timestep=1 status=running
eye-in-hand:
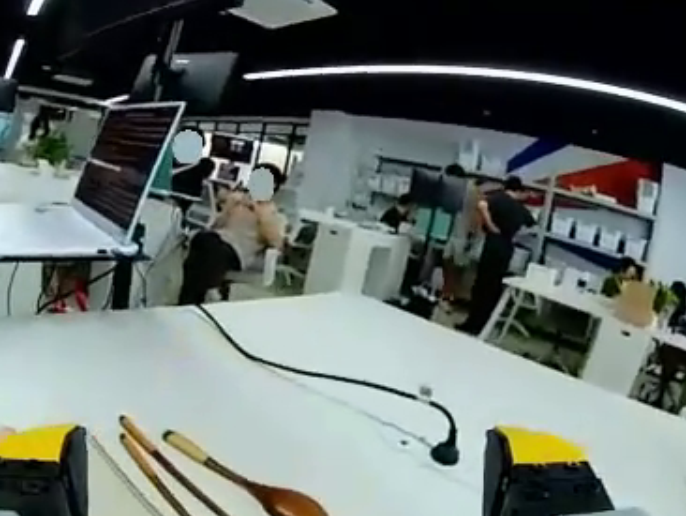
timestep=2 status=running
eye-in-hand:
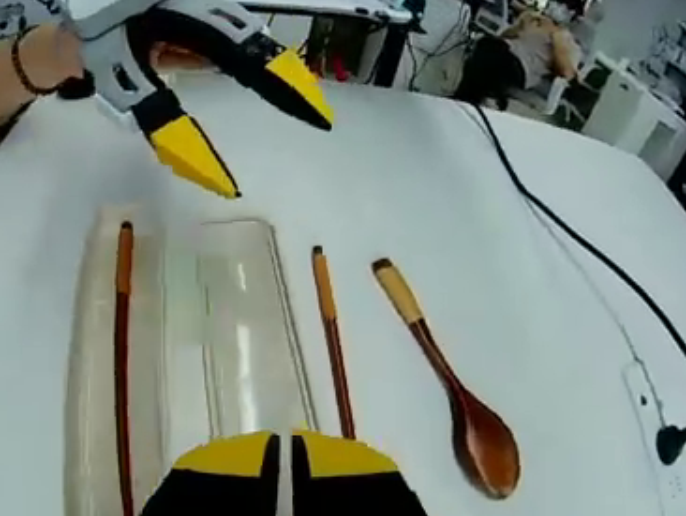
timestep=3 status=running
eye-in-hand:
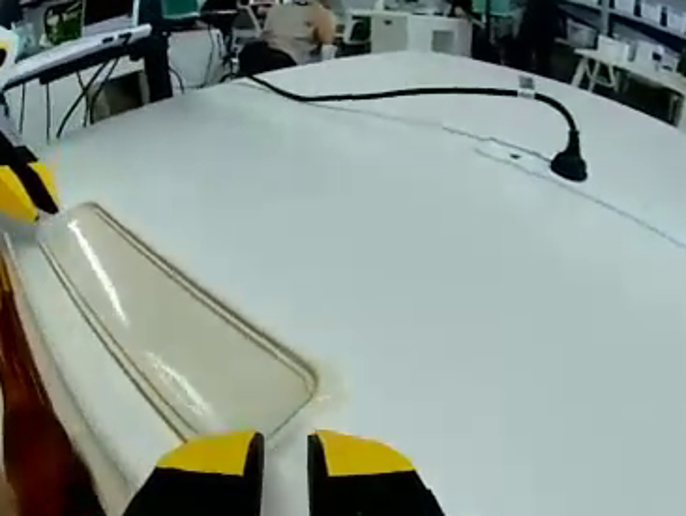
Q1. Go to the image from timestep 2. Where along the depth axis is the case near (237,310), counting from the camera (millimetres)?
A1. 230 millimetres

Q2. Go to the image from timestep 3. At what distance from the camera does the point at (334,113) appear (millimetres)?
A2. 422 millimetres

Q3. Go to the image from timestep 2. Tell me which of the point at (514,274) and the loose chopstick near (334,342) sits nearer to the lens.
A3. the loose chopstick near (334,342)

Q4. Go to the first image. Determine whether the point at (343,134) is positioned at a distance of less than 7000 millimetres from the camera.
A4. yes

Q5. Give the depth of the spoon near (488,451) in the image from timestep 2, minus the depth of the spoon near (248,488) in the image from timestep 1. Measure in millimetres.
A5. -105 millimetres

